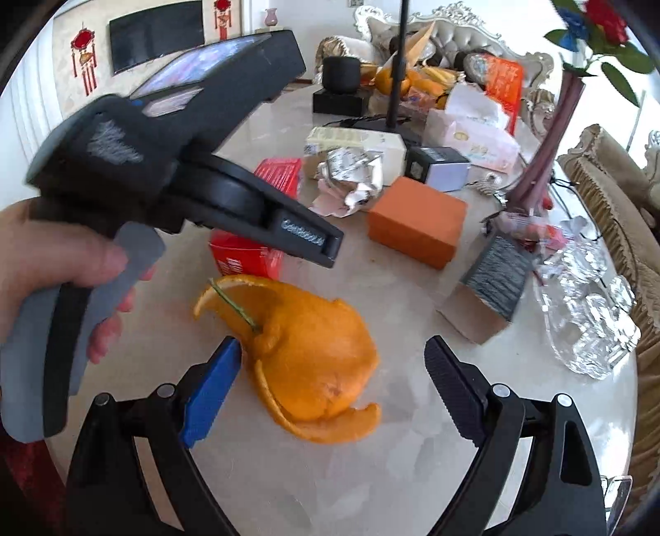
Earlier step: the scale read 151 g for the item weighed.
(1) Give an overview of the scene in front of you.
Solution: A cluttered, pale, glossy table stands in a living room with ornate seating and a wall-mounted screen behind it. Fruit peel lies near your gripper's jaws, with small boxes, crumpled foil, tissues and a vase of artificial-looking flowers further back. A hand holds a black and grey handheld device on the left.
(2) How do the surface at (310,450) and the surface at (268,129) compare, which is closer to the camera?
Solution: The surface at (310,450)
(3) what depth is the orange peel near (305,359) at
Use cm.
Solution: 10.0 centimeters
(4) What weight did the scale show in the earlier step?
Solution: 151 g
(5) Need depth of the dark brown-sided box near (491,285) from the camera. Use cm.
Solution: 12.7 centimeters
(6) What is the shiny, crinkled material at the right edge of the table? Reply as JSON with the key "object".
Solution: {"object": "crumpled silver foil or plastic wrapping"}
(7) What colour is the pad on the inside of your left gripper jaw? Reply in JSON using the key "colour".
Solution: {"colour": "blue"}
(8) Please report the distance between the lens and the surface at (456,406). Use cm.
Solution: 7.7 centimeters
